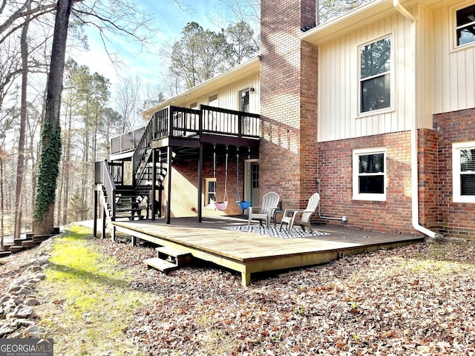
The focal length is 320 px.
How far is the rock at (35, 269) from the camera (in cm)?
644.9
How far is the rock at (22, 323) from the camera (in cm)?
364.3
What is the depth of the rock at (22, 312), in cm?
390.2
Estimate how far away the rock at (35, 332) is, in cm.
344.1
